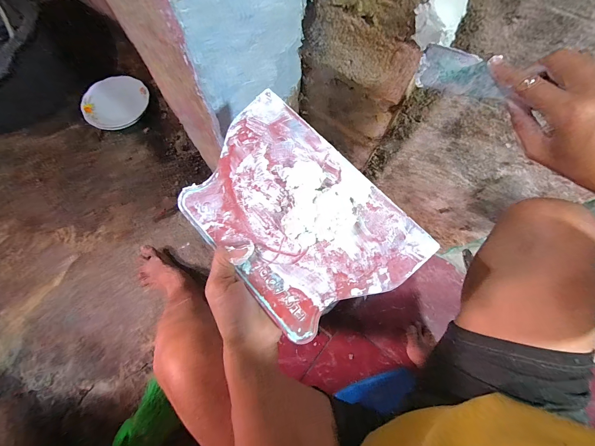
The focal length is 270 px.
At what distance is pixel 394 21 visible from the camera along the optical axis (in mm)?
299

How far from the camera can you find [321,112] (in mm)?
506

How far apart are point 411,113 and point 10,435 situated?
968 millimetres

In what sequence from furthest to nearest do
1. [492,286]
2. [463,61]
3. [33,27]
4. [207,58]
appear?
[33,27], [492,286], [207,58], [463,61]

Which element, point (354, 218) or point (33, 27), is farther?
point (33, 27)

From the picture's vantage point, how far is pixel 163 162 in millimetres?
864

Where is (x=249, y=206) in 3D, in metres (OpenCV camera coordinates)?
(-0.044, -0.015, 0.248)

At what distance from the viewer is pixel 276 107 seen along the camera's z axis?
259 mm

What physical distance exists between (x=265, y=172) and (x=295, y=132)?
0.155 ft

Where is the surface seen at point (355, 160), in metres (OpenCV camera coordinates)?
(0.120, -0.129, 0.557)

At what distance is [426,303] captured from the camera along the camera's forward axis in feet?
2.228

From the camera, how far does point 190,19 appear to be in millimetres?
247

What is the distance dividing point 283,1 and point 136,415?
718mm

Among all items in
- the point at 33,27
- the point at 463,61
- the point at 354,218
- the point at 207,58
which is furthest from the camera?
the point at 33,27

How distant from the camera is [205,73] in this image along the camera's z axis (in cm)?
30.2

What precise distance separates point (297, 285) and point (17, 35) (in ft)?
3.979

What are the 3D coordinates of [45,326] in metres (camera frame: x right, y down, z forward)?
(-0.595, 0.246, 0.639)

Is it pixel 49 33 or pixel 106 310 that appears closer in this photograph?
pixel 106 310

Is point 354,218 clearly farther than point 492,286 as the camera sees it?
No

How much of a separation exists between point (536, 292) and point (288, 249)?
0.338 meters

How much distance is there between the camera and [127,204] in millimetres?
801

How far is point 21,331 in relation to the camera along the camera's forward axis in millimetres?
633

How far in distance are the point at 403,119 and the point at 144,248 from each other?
0.661 m
